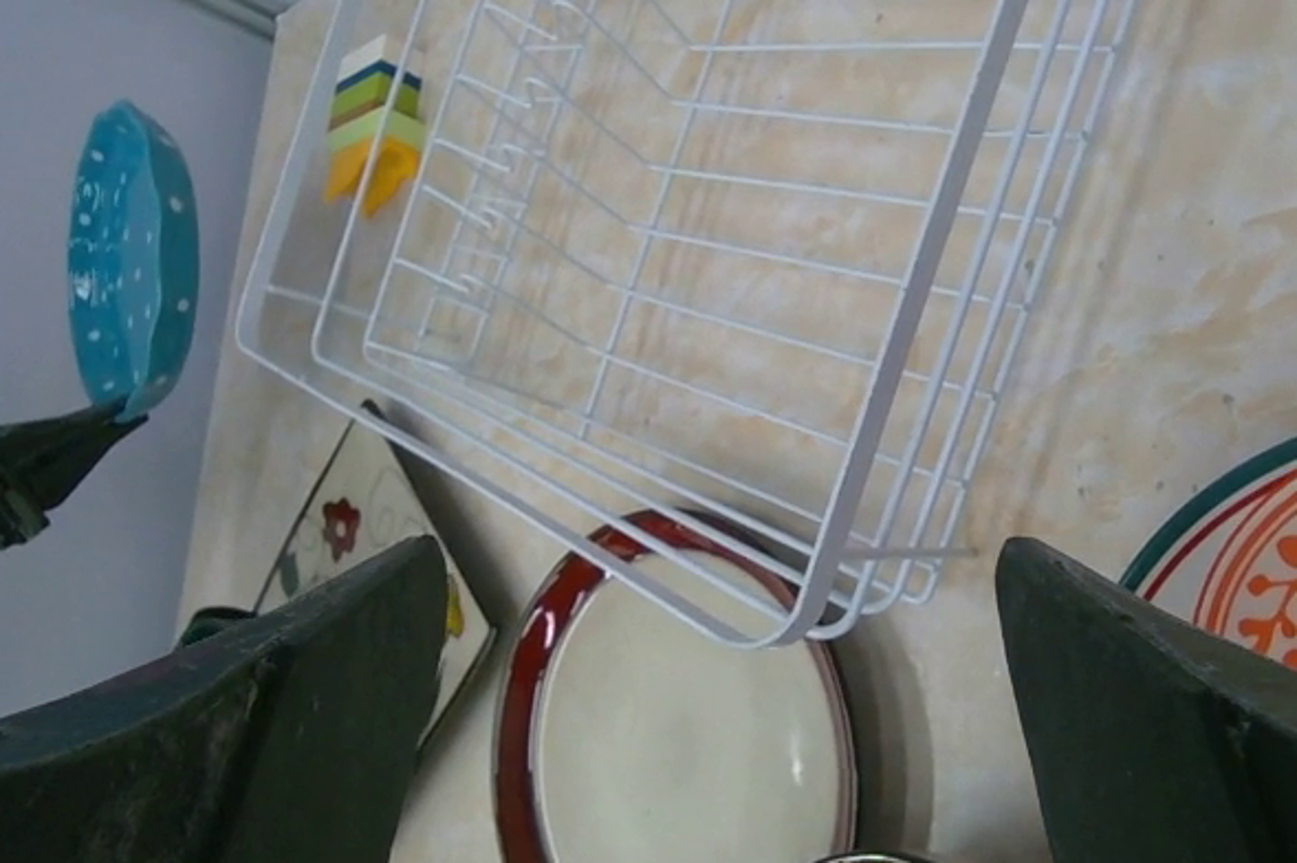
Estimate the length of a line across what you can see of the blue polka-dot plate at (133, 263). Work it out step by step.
True size ≈ 18.3 cm
Opposite edges: (133, 106), (133, 417)
Apparent size = 417 - 106 = 311 px
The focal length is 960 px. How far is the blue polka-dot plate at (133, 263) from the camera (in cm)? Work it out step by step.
Distance from the camera = focal length × true size / apparent size = 960 × 18.3 / 311 = 56.5 cm
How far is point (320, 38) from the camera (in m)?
0.802
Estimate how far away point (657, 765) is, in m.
0.406
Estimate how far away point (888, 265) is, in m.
0.379
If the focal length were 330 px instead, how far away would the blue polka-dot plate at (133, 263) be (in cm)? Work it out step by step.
Distance from the camera = focal length × true size / apparent size = 330 × 18.3 / 311 = 19.4 cm
